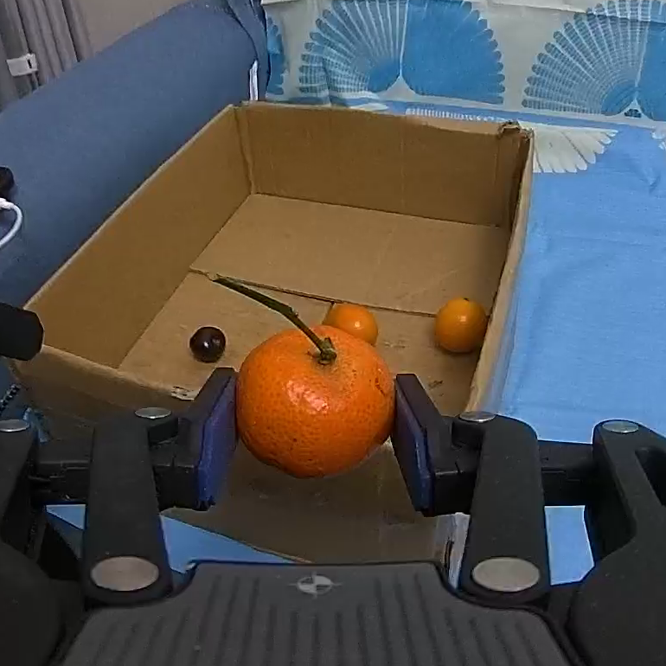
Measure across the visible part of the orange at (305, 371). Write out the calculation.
True span ~ 3.1 cm
Endpoints: (237, 381), (383, 361)
Span in pixels = sqrt((383 - 237)**2 + (381 - 361)**2) = 147 px
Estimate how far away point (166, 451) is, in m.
0.096
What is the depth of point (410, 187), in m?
0.588
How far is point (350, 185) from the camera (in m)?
0.612
